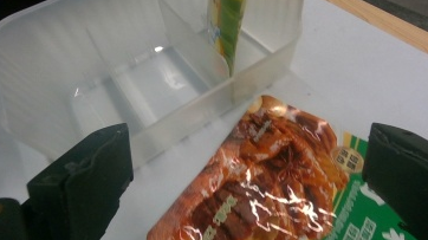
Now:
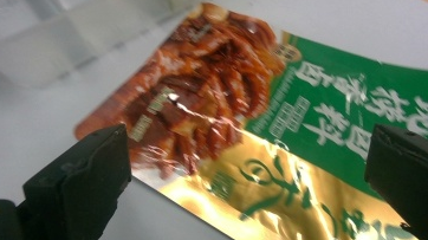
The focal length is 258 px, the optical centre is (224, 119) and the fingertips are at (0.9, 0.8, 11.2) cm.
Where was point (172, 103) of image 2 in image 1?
[235, 215]
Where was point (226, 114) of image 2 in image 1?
[289, 232]
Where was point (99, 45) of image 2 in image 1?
[167, 141]
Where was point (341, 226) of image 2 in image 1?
out of view
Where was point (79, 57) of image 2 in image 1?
[151, 154]
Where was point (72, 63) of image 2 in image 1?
[145, 159]
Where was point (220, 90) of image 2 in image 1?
[282, 203]
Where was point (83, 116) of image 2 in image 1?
[155, 221]
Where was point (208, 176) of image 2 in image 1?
out of view
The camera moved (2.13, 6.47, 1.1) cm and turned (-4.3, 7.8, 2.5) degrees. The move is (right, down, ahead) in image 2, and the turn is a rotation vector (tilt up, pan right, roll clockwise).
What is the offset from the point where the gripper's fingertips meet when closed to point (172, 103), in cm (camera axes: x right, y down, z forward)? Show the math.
In image 1: (235, 215)
Lens distortion: small
Corrected for the turn = (235, 215) rotated by (4.3, -7.8, -2.5) degrees = (204, 194)
Disparity in y = 194 - 103 = 91 px
Pixels from centre = 194 - 119 = 75 px
Depth = (focal length * move down - pixels from centre * move ahead) / disparity = (258 * 6.47 - 75 * 1.1) / 91 = (1669.26 - 82.5) / 91 = 1586.76 / 91 = 17.4 cm
Right of the camera = (x - centre x) * depth / focal length = (172 - 224) * 17.4 / 258 = -3.5 cm
Down from the camera = (y - centre y) * depth / focal length = (103 - 119) * 17.4 / 258 = -1.1 cm
Offset = (right, down, depth) - fingertips = (-3.5, -1.1, 17.4) - (0.9, 0.8, 11.2) = (-4.4, -1.9, 6.2) cm
If I closed now, would that point be between the fingertips? no
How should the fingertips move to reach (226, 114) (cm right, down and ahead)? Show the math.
In image 1: (289, 232)
Lens distortion: small
Corrected for the turn = (289, 232) rotated by (4.3, -7.8, -2.5) degrees = (256, 205)
Disparity in y = 205 - 114 = 91 px
Pixels from centre = 205 - 119 = 86 px
Depth = (focal length * move down - pixels from centre * move ahead) / disparity = (258 * 6.47 - 86 * 1.1) / 91 = (1669.26 - 94.6) / 91 = 1574.66 / 91 = 17.3 cm
Right of the camera = (x - centre x) * depth / focal length = (226 - 224) * 17.3 / 258 = 0.1 cm
Down from the camera = (y - centre y) * depth / focal length = (114 - 119) * 17.3 / 258 = -0.3 cm
Offset = (right, down, depth) - fingertips = (0.1, -0.3, 17.3) - (0.9, 0.8, 11.2) = (-0.8, -1.1, 6.1) cm
If I closed now, would that point be between the fingertips? no
